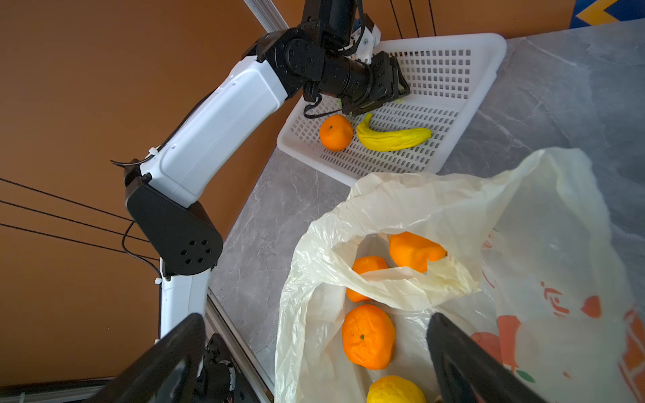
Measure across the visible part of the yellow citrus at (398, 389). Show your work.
Physical span ≈ 5.7 cm
Edge pixels: (369, 389), (420, 389)
Span in pixels = 420 - 369 = 51 px
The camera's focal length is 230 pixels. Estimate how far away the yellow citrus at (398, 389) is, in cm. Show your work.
Distance from the camera = focal length × physical span / span in pixels = 230 × 5.7 / 51 = 25.7 cm
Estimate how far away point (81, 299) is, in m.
0.524
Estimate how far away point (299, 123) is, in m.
0.534
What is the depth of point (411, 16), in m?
0.485
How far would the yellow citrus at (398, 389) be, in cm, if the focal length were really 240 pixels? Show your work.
Distance from the camera = focal length × physical span / span in pixels = 240 × 5.7 / 51 = 26.8 cm
